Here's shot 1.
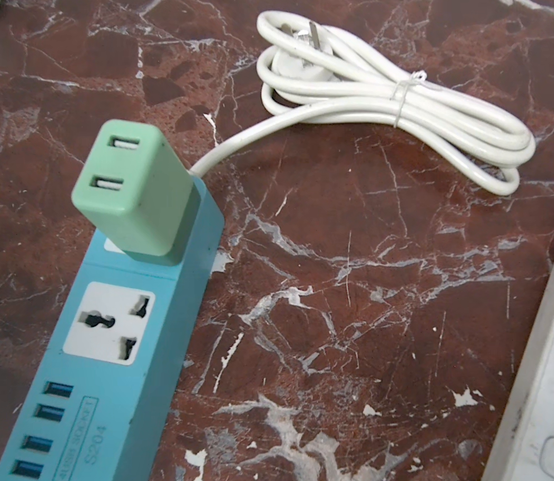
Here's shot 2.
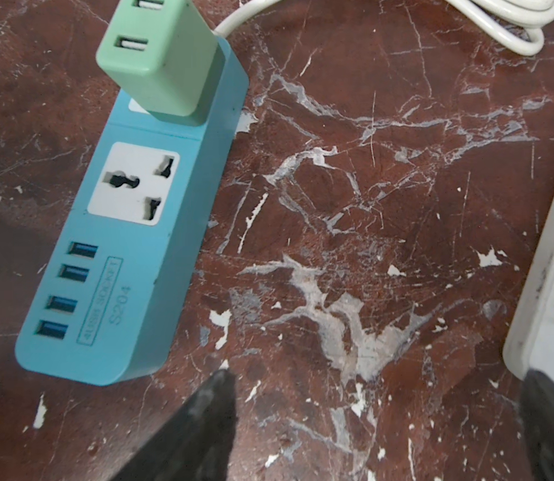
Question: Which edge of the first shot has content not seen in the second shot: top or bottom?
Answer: Top

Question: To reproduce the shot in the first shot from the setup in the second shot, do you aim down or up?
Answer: Up

